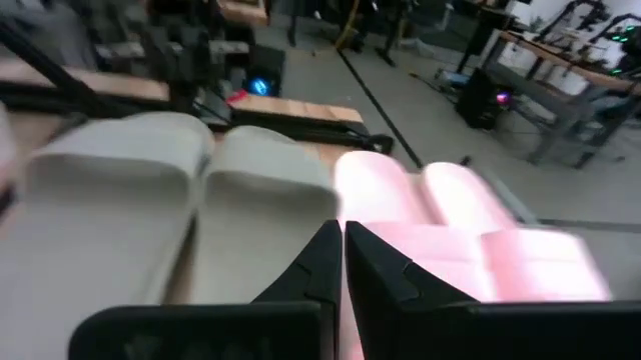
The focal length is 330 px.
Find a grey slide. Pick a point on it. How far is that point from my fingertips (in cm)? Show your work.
Where the fingertips would meet: pixel (349, 234), depth ≈ 10.9 cm
Grey slide: pixel (92, 241), depth ≈ 18.2 cm
Forward = object depth - fingertip depth = 18.2 - 10.9 = 7.3 cm
Right of the fingertips ≈ -13.8 cm
Down from the fingertips ≈ 1.7 cm
Total distance = √(forward² + right² + down²) = √(7.3² + (-13.8)² + 1.7²) = 15.7 cm
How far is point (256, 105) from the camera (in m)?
0.73
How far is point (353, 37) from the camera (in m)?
4.42
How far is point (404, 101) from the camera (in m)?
3.34
